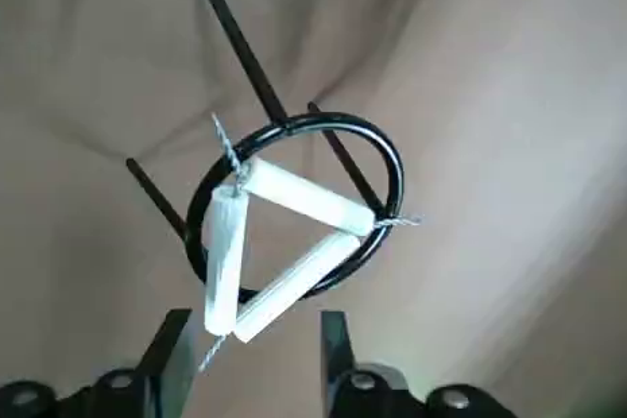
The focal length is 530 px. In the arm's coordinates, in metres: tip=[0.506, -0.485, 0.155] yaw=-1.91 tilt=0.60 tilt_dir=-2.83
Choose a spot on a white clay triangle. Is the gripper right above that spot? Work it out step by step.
White clay triangle: at (305, 287)
Spot straight below the gripper: (240, 295)
Error right in the image ≈ 0.025 m
Error up in the image ≈ -0.010 m
Image right, in the arm's axes = (cos(yaw), sin(yaw)) = (cos(-1.91), sin(-1.91)) = (-0.333, -0.943)
Image up, in the arm's axes = (-sin(yaw), cos(yaw)) = (0.943, -0.333)
Move = error right × image right + error up × image up = 0.025 × (-0.333, -0.943) + (-0.010) × (0.943, -0.333) = (-0.018, -0.020) m
Goal = tip + move = (0.506, -0.485) + (-0.018, -0.020) = (0.488, -0.505) m
Distance to move = √((-0.018)² + (-0.020)²) = 0.027 m
Lined up (within 0.02 m)? 0.027 ≥ 0.02, so no
